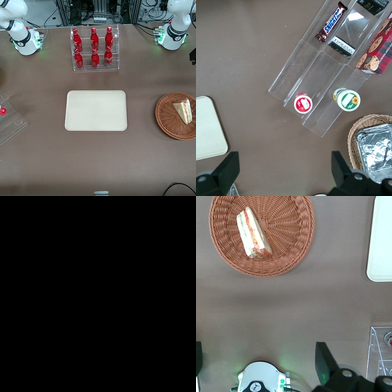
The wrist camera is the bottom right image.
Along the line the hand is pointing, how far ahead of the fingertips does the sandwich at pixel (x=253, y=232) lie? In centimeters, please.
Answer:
37.1 cm
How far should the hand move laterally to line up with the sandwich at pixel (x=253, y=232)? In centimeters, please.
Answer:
Left 4.1 cm
